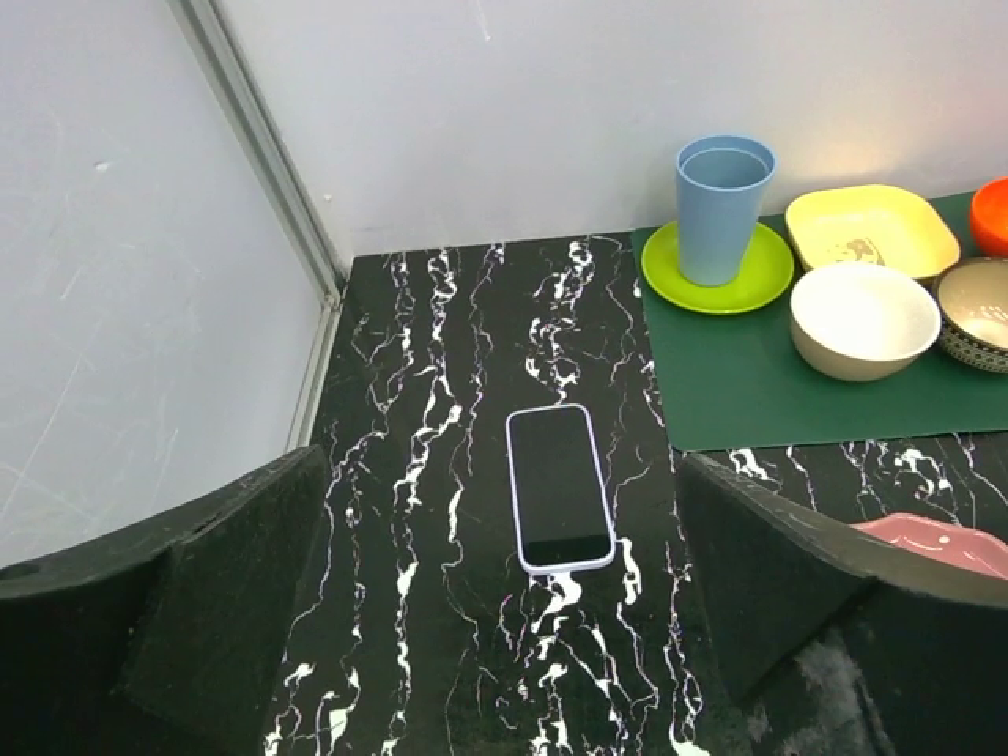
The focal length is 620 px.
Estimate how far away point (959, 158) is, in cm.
63.3
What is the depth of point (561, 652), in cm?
44.3
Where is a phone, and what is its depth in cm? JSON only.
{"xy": [558, 492], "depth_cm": 52.1}
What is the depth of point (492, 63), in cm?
56.1
